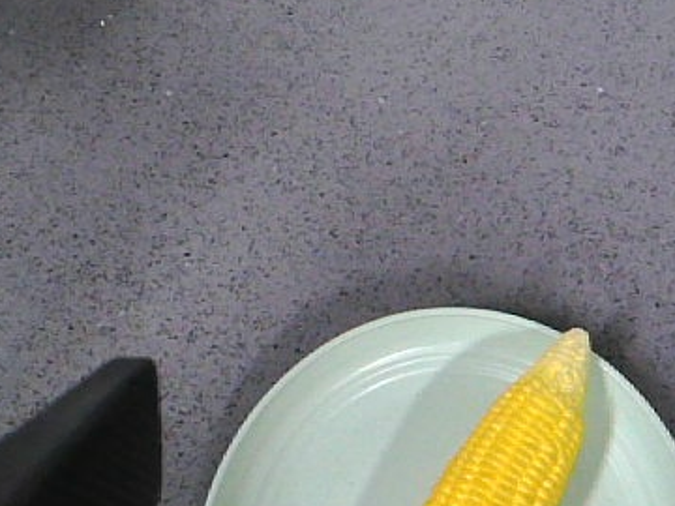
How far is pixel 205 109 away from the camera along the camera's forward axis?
0.501 meters

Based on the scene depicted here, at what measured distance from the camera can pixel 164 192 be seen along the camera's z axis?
482mm

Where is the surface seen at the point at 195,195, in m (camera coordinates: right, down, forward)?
(-0.070, -0.029, 0.478)

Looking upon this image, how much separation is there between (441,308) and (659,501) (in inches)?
4.56

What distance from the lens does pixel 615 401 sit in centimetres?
37.3

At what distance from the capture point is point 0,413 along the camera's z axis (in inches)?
17.56

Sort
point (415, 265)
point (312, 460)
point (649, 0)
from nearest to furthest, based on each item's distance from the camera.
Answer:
point (312, 460) < point (415, 265) < point (649, 0)

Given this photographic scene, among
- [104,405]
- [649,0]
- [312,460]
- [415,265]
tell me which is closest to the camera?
[104,405]

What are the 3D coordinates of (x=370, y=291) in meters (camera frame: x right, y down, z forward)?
(0.016, 0.018, 0.438)

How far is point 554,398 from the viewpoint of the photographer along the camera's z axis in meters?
0.353

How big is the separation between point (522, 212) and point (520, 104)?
64 mm

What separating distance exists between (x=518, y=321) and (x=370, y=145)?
0.133m

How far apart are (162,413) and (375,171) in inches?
5.97

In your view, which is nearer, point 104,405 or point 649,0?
point 104,405

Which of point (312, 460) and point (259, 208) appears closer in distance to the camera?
point (312, 460)

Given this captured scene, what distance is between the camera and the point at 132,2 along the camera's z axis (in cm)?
54.2

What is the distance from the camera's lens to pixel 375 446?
399mm

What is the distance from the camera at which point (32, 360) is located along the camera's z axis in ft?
1.490

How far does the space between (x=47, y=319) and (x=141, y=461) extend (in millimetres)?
368

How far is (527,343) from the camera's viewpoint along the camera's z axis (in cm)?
39.0

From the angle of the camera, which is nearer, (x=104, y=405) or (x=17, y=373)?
(x=104, y=405)

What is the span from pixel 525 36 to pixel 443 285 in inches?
5.95

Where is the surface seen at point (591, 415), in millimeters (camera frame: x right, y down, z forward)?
(104, 67, 378)
